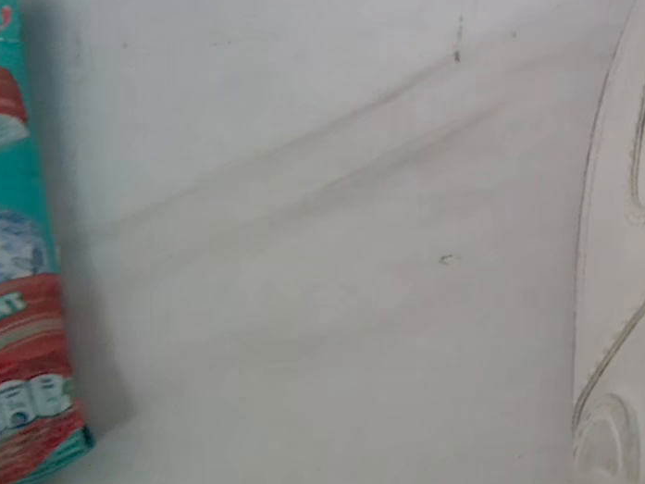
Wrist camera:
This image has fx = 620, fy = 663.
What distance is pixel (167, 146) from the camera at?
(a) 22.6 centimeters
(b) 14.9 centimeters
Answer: a
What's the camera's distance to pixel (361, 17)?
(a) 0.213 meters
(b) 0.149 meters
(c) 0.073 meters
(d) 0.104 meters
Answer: a
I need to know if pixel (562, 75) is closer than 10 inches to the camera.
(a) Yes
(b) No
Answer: a
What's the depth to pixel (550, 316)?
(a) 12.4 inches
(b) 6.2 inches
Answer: b
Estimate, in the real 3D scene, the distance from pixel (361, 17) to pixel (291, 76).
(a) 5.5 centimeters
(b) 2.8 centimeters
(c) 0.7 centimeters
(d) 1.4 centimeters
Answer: b
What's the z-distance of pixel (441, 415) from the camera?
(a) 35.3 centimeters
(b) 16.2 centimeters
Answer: b
